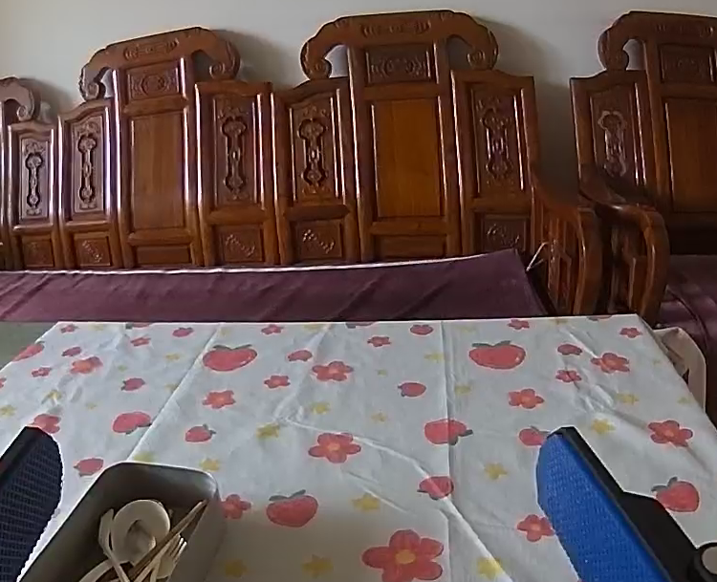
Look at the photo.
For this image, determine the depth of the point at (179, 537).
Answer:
approx. 18.6 inches
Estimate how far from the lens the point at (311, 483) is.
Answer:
approx. 22.8 inches
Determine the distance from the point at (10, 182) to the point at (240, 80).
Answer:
approx. 34.0 inches
